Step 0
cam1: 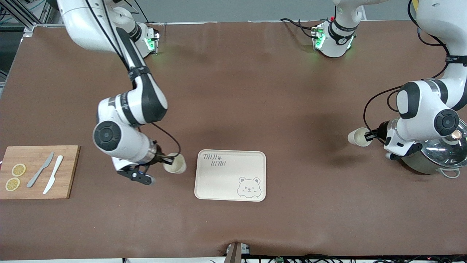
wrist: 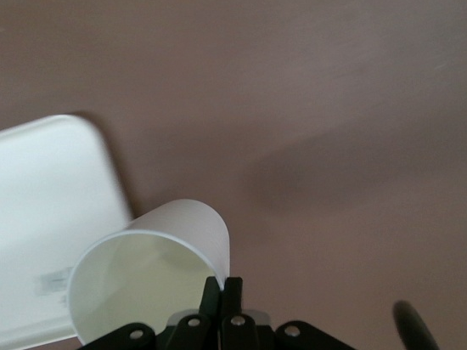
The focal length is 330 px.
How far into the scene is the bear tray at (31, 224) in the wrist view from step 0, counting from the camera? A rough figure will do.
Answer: 34cm
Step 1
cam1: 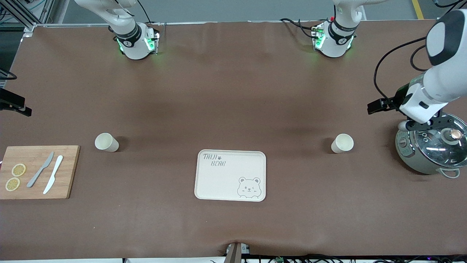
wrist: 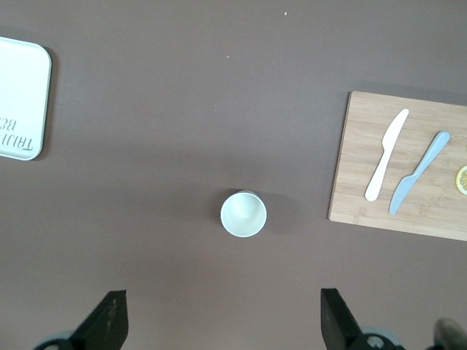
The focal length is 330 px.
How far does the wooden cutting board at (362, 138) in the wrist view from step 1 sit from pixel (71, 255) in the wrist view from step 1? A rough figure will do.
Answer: 61cm
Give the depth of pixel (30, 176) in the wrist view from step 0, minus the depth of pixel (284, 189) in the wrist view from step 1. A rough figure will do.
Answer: -29cm
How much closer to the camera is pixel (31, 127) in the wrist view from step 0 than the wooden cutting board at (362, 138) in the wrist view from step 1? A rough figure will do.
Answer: 26cm
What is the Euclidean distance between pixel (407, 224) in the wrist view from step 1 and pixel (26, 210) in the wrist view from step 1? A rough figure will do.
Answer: 74cm
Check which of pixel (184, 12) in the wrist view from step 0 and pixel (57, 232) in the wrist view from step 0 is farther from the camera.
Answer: pixel (57, 232) in the wrist view from step 0
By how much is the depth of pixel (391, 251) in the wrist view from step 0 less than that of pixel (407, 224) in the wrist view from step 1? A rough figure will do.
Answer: 27cm
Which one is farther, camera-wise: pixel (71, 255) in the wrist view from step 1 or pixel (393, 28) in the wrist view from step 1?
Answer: pixel (71, 255) in the wrist view from step 1
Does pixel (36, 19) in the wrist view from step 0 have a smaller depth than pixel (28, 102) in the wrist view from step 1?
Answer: yes
